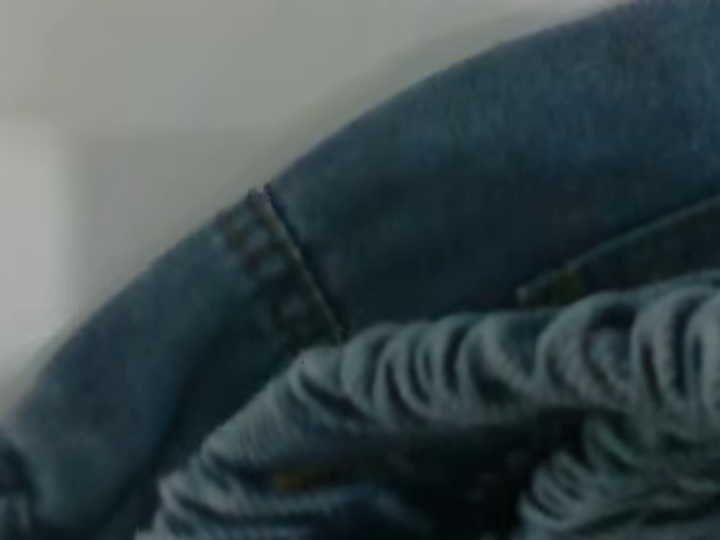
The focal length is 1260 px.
Determine whether pixel x=270, y=108 is located at a distance greater than 41 cm from the camera.
Nope.
For this image, is pixel x=116, y=48 less than 40 cm away from the camera?
Yep.
Distance of pixel x=257, y=87 from the lens? Round it.
22 cm.
i need the depth for pixel x=594, y=263
Round it.
21 cm.
Find the distance between pixel x=193, y=127 and the camera. Round it.
22 cm.
What distance separates pixel x=263, y=170 from pixel x=116, y=48? Round it.
3 cm.
